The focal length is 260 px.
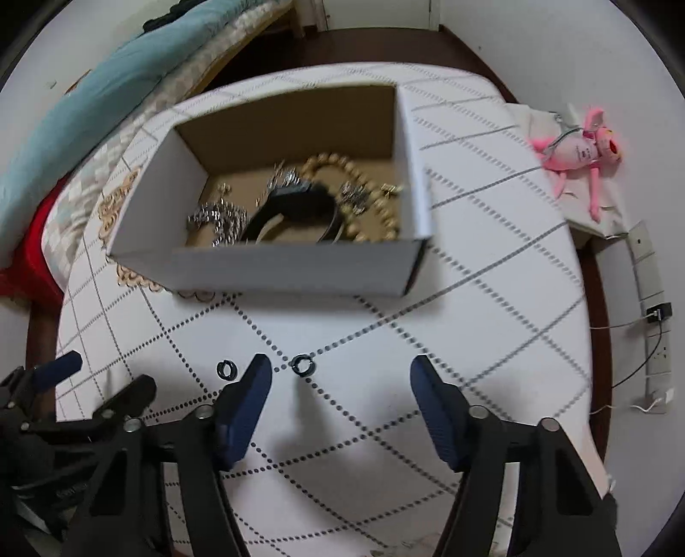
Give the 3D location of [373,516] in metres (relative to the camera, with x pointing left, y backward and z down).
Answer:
(-0.020, -0.118, 0.139)

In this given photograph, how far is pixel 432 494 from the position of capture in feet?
0.389

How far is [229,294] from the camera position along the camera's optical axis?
0.571 ft

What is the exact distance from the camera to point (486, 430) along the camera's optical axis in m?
0.062

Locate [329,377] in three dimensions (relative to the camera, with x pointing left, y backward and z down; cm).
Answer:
(0.7, -15.0, 5.1)

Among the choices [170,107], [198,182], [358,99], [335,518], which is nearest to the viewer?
[335,518]

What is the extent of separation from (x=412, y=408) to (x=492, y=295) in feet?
0.287

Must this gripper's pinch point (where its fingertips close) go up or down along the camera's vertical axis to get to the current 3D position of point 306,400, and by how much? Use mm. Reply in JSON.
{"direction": "down", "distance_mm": 29}

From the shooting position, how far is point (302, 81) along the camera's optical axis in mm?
256

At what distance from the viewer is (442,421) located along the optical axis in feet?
0.247

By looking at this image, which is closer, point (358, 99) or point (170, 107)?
point (358, 99)

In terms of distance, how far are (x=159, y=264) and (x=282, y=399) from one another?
0.353 ft

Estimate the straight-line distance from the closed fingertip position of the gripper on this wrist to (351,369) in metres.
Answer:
0.023

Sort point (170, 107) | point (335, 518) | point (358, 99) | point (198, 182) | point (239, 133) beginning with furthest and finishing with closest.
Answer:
point (170, 107) → point (198, 182) → point (239, 133) → point (358, 99) → point (335, 518)

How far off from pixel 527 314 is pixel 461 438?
0.402 ft

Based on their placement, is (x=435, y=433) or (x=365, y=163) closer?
(x=435, y=433)

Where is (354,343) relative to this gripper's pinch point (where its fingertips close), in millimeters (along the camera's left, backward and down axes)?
(-7, -25, -5)

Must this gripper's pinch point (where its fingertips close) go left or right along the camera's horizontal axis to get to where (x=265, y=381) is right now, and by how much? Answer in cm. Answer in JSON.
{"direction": "left", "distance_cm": 3.4}

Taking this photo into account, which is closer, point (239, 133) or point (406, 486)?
point (406, 486)

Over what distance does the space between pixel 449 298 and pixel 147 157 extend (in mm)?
400

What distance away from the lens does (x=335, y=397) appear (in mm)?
146

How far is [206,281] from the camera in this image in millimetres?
151

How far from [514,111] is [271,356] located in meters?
0.863

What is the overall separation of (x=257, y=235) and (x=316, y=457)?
0.491ft

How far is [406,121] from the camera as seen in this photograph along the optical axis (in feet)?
0.370

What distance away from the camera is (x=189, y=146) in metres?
0.173

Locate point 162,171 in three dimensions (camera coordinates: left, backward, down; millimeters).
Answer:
(135, -152, -91)
